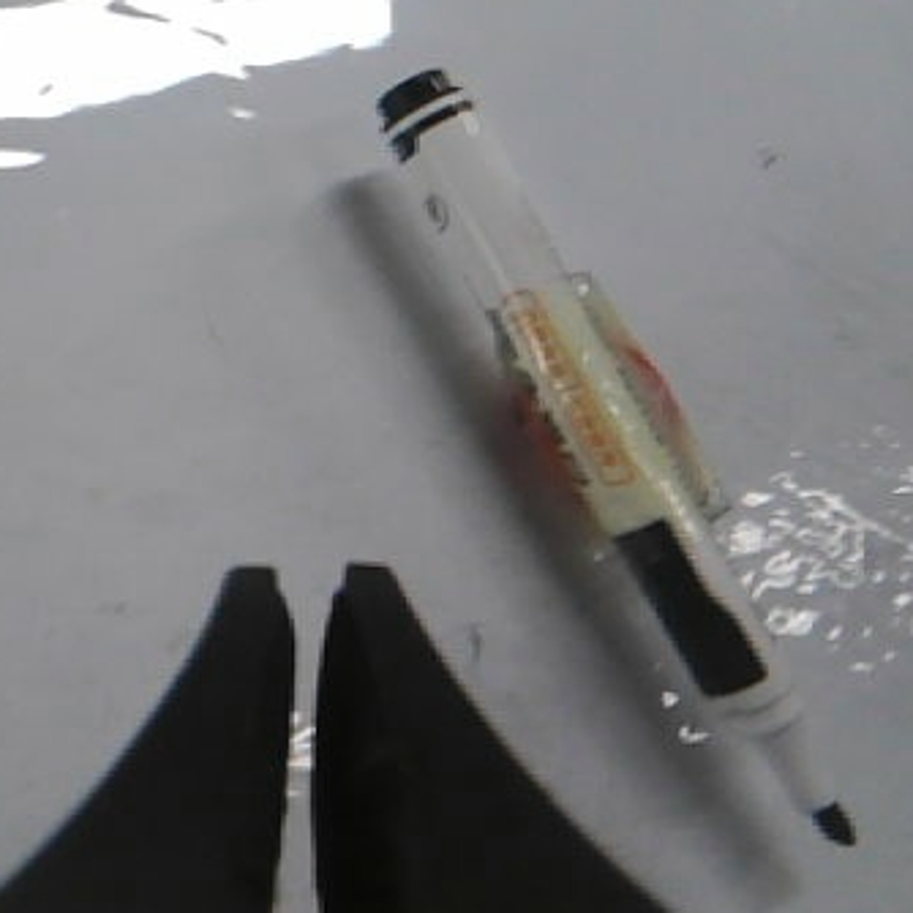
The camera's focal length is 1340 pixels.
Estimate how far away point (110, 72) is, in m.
0.22
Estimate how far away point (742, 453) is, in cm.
24.3
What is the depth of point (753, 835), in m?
0.22
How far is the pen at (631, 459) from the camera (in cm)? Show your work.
Real size ≈ 14.4 cm
Opposite edges: (421, 75), (843, 844)
Size in pixels = √((843 - 421)² + (844 - 75)²) = 877 px
Depth = focal length · real size / size in pixels = 1340 · 14.4 / 877 = 22.0 cm
